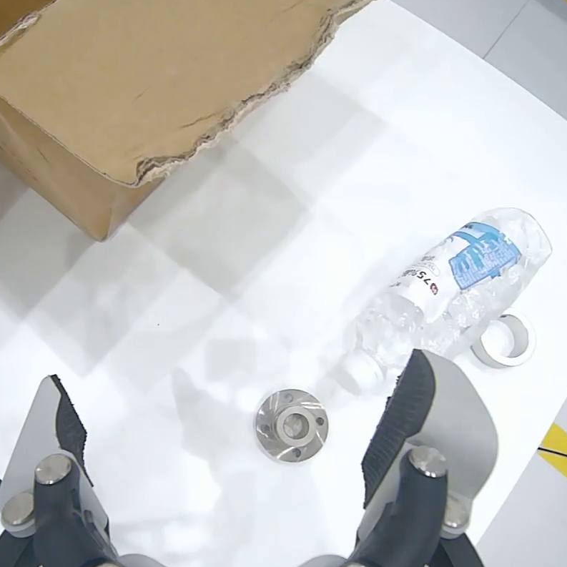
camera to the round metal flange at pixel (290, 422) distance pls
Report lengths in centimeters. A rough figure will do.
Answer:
27
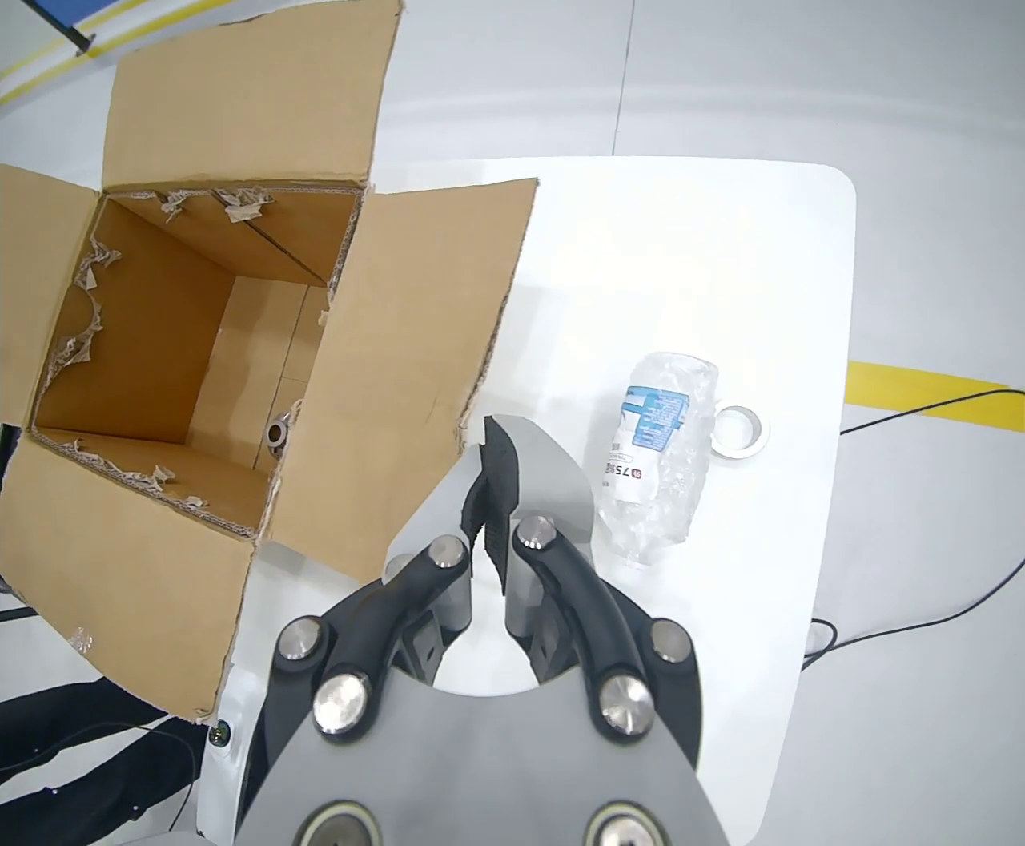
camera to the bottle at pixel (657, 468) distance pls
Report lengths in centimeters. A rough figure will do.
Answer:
29
